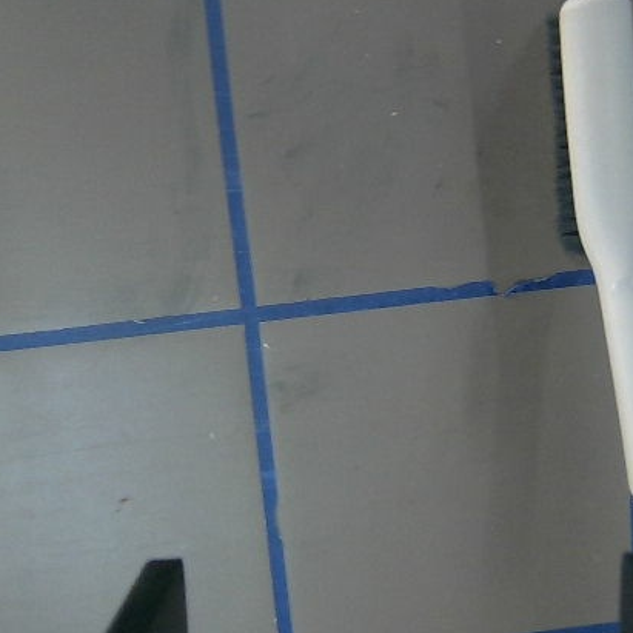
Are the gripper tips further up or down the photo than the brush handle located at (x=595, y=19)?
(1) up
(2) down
2
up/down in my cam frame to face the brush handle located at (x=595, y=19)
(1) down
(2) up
2
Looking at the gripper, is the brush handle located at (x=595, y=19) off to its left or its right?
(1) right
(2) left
1
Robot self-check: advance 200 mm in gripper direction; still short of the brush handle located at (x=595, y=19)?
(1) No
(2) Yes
2
